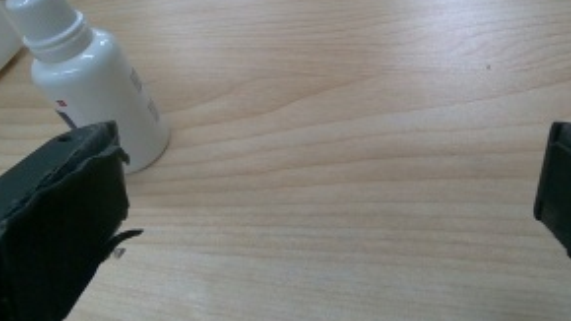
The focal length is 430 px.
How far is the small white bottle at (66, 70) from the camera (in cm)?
14.0
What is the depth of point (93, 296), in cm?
13.3
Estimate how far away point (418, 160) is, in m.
0.144
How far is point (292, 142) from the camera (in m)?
0.162
